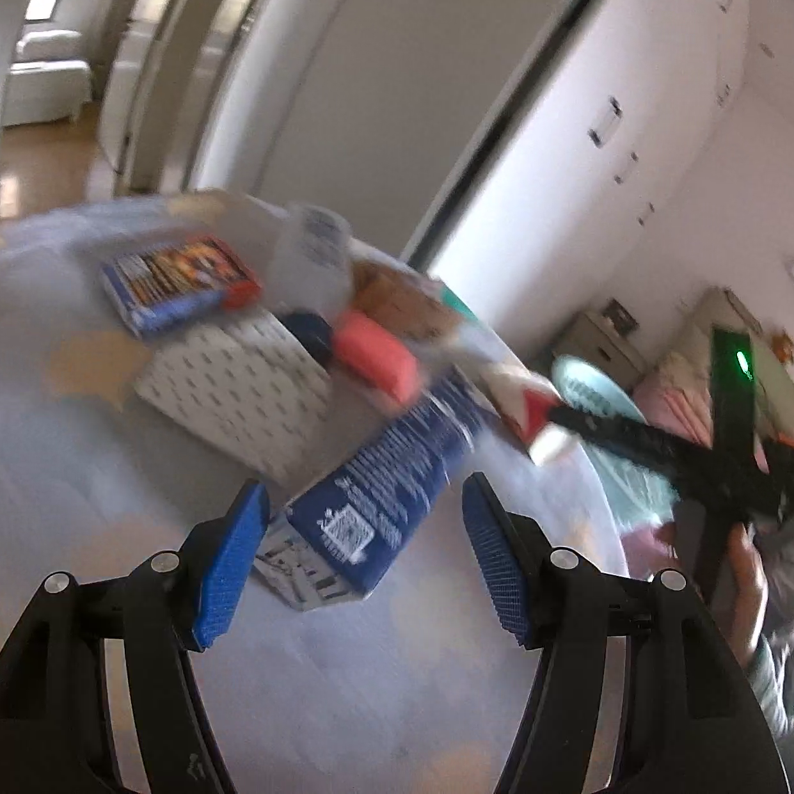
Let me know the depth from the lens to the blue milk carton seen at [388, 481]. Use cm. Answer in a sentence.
The depth of the blue milk carton seen at [388, 481] is 14.0 cm.
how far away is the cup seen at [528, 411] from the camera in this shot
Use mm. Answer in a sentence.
Along the camera's viewing axis, the cup seen at [528, 411] is 272 mm out.
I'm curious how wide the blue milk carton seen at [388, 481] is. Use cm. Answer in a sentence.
The physical width of the blue milk carton seen at [388, 481] comes out to 3.5 cm.
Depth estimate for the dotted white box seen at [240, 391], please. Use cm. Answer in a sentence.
From the viewpoint of this photo, the dotted white box seen at [240, 391] is 19.2 cm away.
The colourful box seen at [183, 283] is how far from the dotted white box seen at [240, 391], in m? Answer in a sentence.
The dotted white box seen at [240, 391] and the colourful box seen at [183, 283] are 0.078 m apart.
